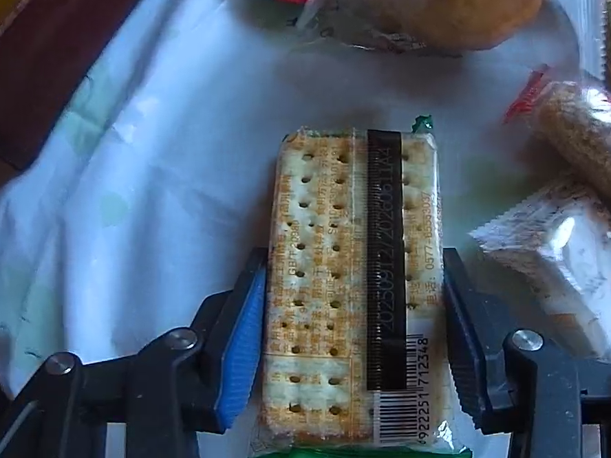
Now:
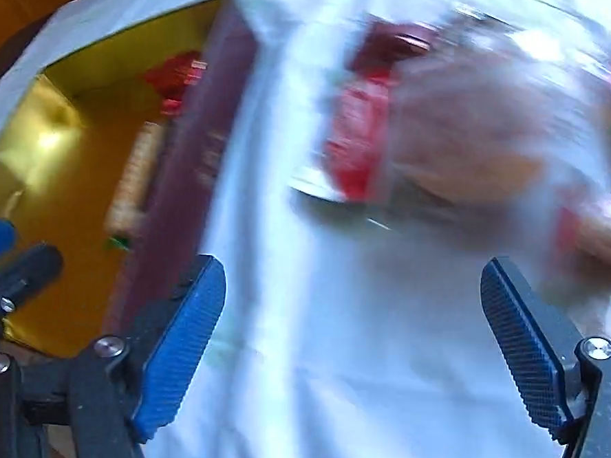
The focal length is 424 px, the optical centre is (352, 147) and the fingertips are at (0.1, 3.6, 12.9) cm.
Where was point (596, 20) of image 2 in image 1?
out of view
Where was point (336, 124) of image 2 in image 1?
out of view
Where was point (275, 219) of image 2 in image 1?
[199, 5]
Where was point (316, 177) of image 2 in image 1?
out of view
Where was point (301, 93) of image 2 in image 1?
out of view
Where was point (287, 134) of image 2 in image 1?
out of view
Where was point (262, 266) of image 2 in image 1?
[164, 46]
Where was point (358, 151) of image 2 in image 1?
out of view
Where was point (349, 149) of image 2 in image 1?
out of view
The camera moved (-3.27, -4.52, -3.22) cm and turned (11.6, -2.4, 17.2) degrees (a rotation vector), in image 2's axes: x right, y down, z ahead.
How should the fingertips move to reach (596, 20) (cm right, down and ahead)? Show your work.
Same point in image 1: out of view, so can't triangulate
Estimated depth ≈ 26.3 cm
Right of the camera ≈ 18.0 cm
Down from the camera ≈ -9.3 cm
Offset = (right, down, depth) − fingertips = (18.0, -9.3, 26.3) − (0.1, 3.6, 12.9) = (17.9, -12.9, 13.4) cm
If I closed now, would that point be between the fingertips? no
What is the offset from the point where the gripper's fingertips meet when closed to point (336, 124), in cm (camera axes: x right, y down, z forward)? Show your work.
Same point in image 1: out of view, so can't triangulate
Estimated depth ≈ 25.1 cm
Right of the camera = (x − centre x) × depth / focal length = (336 − 352) × 25.1 / 424 = -0.9 cm
Down from the camera = (y − centre y) × depth / focal length = (124 − 147) × 25.1 / 424 = -1.4 cm
Offset = (right, down, depth) − fingertips = (-0.9, -1.4, 25.1) − (0.1, 3.6, 12.9) = (-1.0, -5.0, 12.2) cm
If I closed now, would that point be between the fingertips? no
